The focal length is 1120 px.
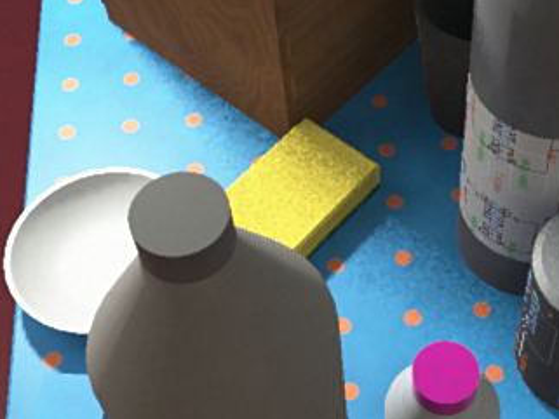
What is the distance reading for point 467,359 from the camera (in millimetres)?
492

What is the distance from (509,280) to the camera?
2.125 ft

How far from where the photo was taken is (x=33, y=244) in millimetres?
692

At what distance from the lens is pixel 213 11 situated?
683 millimetres

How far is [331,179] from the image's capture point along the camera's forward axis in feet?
2.254

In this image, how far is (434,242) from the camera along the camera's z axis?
0.684 metres

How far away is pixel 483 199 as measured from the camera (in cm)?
60.2

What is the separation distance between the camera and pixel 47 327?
676 mm
